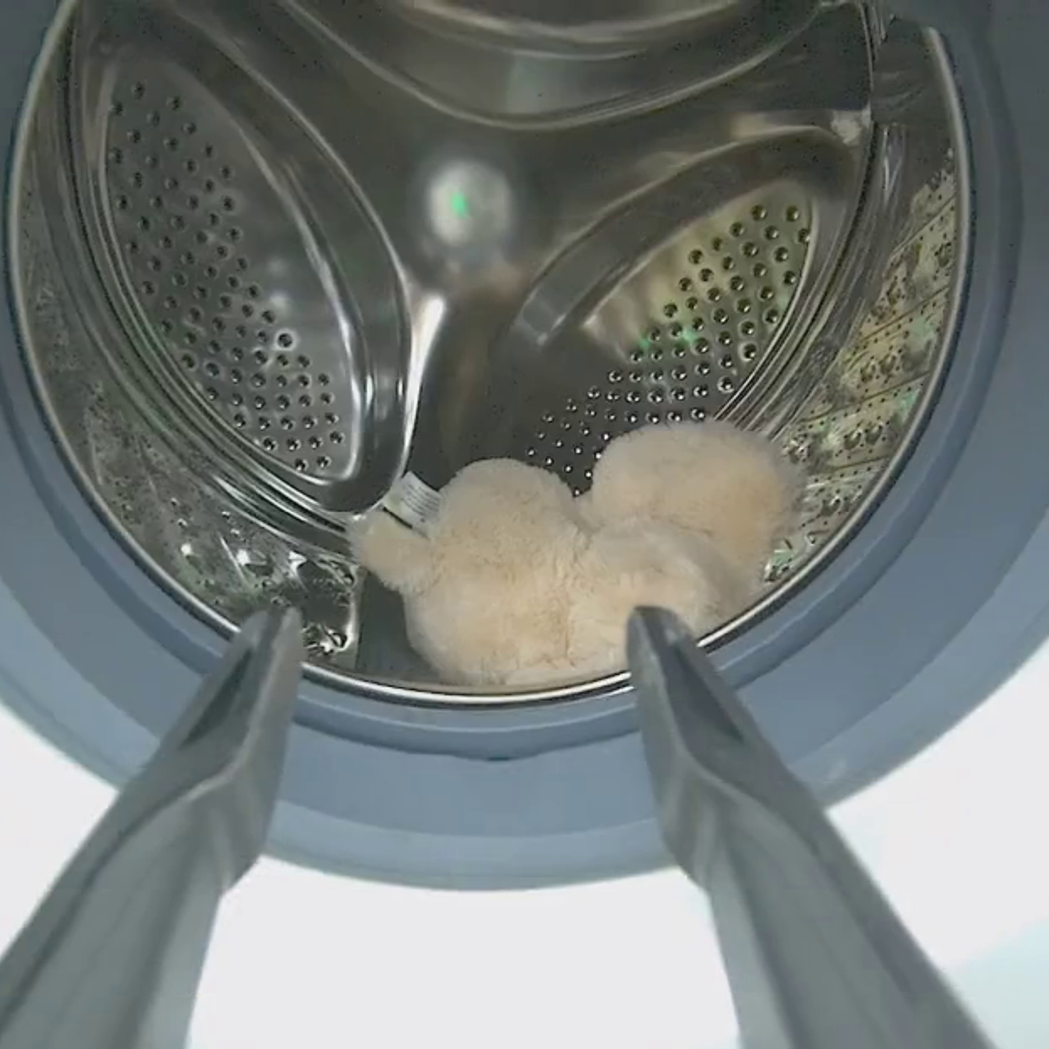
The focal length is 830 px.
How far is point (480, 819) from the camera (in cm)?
29.9
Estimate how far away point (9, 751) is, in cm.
26.1
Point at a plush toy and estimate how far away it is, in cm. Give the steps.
Position in the image: (526, 569)
Opposite edges: (402, 595), (787, 519)
Size in the image = √((787 - 402)² + (595 - 519)²) = 392 px
Actual size ≈ 21.3 cm
Distance from the camera = focal length × actual size / size in the image = 830 × 21.3 / 392 = 45.1 cm
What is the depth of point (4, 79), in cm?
19.8
